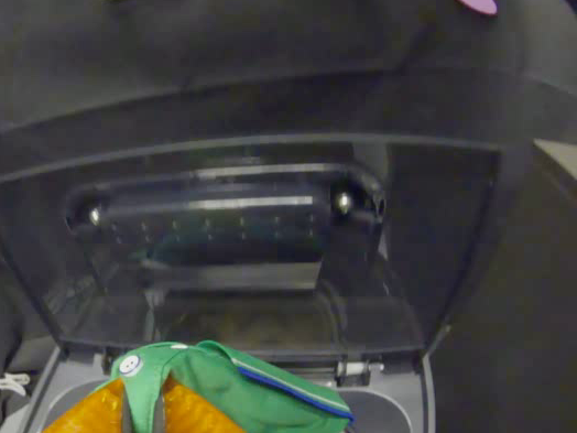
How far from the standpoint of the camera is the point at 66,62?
376 mm

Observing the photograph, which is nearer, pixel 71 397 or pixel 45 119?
pixel 71 397

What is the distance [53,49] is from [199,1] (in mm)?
215

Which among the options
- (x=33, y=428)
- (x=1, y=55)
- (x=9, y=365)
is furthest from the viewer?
(x=9, y=365)

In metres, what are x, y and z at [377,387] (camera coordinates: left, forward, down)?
(-0.088, 0.258, 0.153)

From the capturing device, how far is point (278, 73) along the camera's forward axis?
1.523ft

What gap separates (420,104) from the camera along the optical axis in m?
0.54

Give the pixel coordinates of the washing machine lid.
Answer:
[230, 246]

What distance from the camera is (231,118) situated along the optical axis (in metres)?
0.50

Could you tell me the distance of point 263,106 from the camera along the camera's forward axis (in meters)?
0.49

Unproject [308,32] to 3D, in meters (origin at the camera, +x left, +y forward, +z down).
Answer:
(-0.056, 0.431, -0.285)

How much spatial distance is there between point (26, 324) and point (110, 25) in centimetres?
91.4

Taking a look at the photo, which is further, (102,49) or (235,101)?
(235,101)

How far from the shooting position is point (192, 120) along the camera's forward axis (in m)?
0.49

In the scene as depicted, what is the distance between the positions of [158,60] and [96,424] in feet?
1.55

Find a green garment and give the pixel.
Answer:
(252, 394)

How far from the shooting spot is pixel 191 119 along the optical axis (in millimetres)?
484

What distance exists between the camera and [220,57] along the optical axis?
432mm

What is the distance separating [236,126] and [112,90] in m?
0.19
